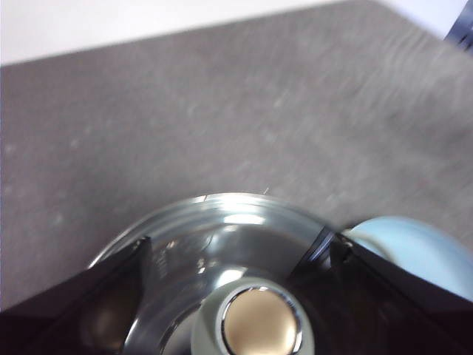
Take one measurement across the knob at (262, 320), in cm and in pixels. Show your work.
Real size ~ 3.8 cm
Endpoints: (223, 320), (296, 320)
Size in the image = 296 - 223 = 73 px
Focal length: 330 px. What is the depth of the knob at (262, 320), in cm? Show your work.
Depth = focal length * real size / size in the image = 330 * 3.8 / 73 = 17.2 cm
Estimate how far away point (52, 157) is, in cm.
46.1
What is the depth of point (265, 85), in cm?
61.5
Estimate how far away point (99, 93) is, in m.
0.549
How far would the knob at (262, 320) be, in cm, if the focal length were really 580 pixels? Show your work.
Depth = focal length * real size / size in the image = 580 * 3.8 / 73 = 30.2 cm
